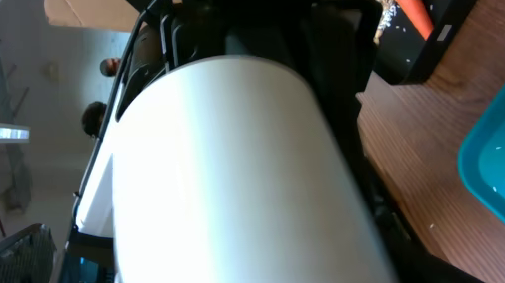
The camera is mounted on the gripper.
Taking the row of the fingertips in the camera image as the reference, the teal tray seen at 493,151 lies above it.
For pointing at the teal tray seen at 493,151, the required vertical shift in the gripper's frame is down.
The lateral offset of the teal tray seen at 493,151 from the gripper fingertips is 33.7 cm to the right.
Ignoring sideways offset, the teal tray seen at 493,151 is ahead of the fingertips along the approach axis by 26.1 cm.
